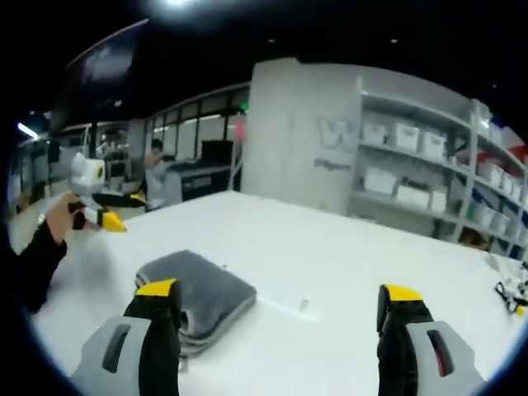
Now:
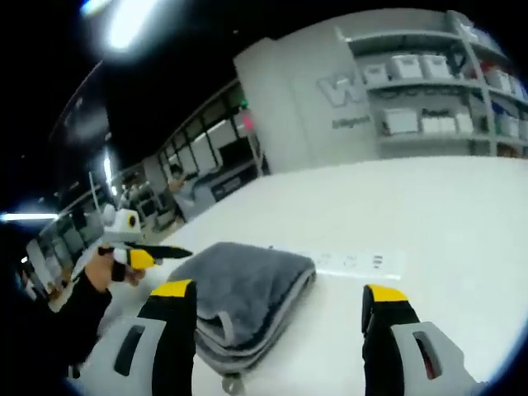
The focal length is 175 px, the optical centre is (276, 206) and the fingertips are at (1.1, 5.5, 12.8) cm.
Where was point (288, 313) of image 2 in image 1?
[231, 322]
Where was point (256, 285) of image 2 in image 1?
[213, 296]
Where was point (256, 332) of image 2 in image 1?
[208, 330]
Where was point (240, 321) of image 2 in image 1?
[200, 320]
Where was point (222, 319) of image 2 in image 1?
[187, 316]
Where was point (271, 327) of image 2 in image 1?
[217, 329]
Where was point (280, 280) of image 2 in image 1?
[229, 297]
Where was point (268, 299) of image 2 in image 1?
[220, 309]
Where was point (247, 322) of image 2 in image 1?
[204, 321]
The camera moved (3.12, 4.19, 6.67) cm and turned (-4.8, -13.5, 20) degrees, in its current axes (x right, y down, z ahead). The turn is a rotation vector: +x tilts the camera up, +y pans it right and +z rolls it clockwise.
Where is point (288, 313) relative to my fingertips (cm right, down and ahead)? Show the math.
Same point in image 1: (231, 322)
Lens distortion: too large to triangulate
Depth ~ 17.4 cm
Right of the camera ~ 1.4 cm
Down from the camera ~ 12.2 cm
Offset = (right, down, depth) - fingertips = (1.4, 12.2, 17.4) - (1.1, 5.5, 12.8) = (0.3, 6.7, 4.6) cm
Would closing now pinch that exact spot? no
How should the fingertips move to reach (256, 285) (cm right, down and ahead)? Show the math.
Same point in image 1: (213, 296)
Lens distortion: too large to triangulate
Depth ~ 17.8 cm
Right of the camera ~ -2.1 cm
Down from the camera ~ 8.7 cm
Offset = (right, down, depth) - fingertips = (-2.1, 8.7, 17.8) - (1.1, 5.5, 12.8) = (-3.2, 3.2, 5.0) cm
Would closing now pinch that exact spot? no
